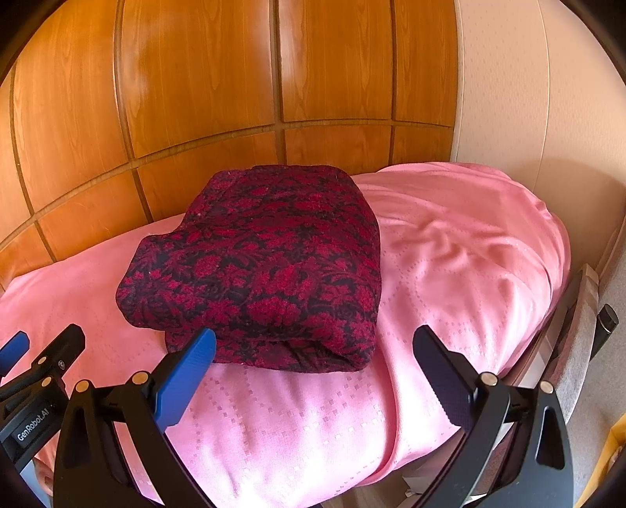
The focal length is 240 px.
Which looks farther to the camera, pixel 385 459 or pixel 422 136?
pixel 422 136

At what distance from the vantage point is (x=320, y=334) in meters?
0.14

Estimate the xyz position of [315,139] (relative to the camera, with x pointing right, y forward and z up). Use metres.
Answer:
(0.014, 0.584, 0.332)

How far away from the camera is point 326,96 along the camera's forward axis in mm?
516

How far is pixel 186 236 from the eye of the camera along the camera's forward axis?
0.16 meters

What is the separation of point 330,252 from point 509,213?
0.53 meters

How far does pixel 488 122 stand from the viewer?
2.482 ft

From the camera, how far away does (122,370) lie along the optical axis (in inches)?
7.46

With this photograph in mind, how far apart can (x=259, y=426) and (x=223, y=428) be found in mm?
33

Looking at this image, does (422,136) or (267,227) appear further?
(422,136)

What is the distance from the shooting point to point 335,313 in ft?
0.48

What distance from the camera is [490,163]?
834mm

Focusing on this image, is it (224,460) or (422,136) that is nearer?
(224,460)

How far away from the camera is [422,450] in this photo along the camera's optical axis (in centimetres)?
16.0

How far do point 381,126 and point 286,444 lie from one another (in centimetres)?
82.1

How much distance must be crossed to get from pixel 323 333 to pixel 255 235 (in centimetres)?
8.0

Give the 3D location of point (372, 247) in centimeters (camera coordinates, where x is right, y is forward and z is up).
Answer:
(5.0, 19.1, 1.3)
